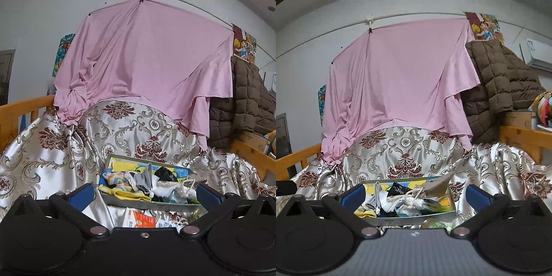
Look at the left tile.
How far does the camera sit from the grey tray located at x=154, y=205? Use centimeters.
40 centimeters

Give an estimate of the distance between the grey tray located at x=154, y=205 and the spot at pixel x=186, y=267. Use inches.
15 inches

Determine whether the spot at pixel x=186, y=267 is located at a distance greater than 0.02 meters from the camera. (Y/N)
Y

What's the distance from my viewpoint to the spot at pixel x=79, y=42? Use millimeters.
954 millimeters

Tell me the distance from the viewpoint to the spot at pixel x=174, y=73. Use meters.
1.10 meters

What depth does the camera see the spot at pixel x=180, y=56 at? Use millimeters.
1078 millimeters

